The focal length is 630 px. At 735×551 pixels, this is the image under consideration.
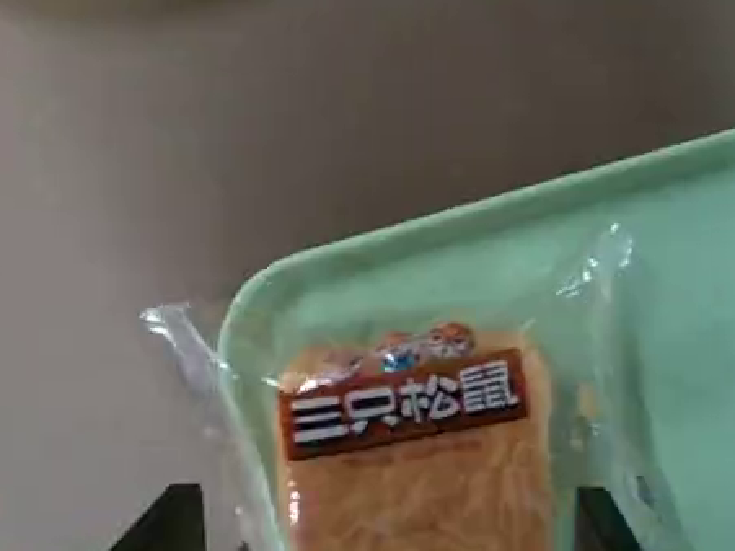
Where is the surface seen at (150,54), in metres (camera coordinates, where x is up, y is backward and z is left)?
(0.068, -0.201, 0.066)

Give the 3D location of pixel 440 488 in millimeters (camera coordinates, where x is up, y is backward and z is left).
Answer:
(-55, -160, -19)

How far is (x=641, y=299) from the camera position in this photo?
0.195 meters

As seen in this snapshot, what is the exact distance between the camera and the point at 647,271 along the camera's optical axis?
0.194 meters

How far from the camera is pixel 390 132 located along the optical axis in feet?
0.649

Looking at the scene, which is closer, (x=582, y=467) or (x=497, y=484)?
(x=497, y=484)

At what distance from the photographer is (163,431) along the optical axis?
21.5 cm

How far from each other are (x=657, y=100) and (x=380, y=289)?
10.5 cm

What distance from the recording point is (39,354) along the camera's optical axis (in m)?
0.216

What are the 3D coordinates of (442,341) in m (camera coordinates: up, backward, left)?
(-0.017, -0.163, -0.020)

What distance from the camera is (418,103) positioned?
0.196m

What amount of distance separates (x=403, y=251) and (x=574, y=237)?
5.4 cm

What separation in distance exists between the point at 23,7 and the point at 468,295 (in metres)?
0.162

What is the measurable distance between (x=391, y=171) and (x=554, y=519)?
11.3 centimetres

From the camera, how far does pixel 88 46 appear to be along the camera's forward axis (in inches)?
7.99

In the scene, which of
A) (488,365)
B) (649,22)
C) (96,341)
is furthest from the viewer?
(96,341)

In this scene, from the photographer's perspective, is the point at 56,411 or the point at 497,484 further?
the point at 56,411

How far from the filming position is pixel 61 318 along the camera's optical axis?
0.214m

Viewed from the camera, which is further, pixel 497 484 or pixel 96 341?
pixel 96 341

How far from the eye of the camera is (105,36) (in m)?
0.202

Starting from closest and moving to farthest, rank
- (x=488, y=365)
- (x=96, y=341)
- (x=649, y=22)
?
(x=488, y=365)
(x=649, y=22)
(x=96, y=341)

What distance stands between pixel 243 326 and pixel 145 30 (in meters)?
0.095

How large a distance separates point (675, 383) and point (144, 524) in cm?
16.2
